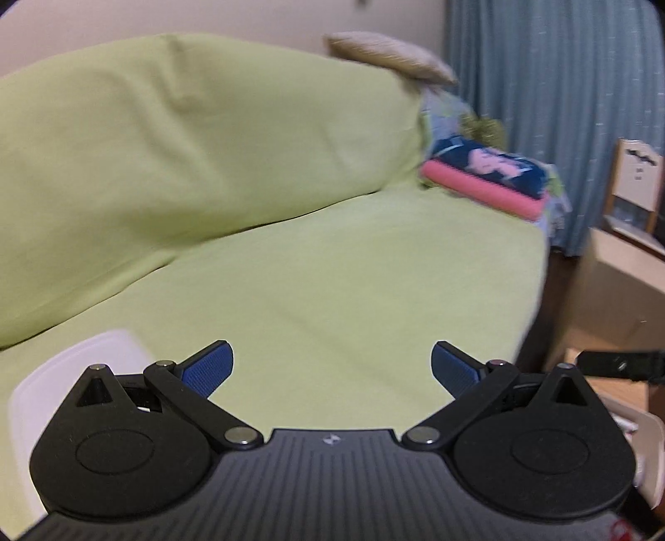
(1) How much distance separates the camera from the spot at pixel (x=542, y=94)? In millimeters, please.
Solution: 1388 millimeters.
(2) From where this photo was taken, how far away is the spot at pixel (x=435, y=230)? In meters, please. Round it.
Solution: 0.73 meters.
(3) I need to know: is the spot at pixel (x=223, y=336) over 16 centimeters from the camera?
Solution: Yes.
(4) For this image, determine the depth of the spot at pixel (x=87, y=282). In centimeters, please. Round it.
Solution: 41 centimeters.
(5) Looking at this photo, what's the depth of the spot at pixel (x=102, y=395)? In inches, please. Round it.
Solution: 3 inches.
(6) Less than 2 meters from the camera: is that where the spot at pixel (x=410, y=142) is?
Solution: Yes.
